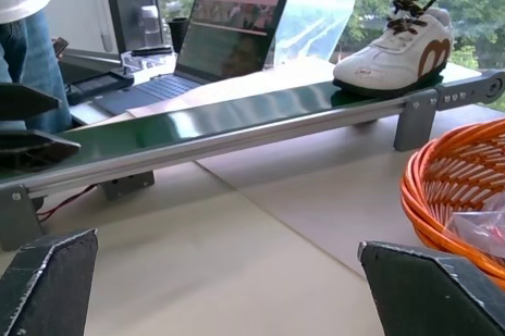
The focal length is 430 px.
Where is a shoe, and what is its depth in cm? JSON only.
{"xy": [405, 60], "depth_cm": 43.4}
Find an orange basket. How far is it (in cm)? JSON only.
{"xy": [465, 166], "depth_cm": 35.2}
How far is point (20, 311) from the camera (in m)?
0.063
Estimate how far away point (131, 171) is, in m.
0.358
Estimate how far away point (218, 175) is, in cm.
46.1
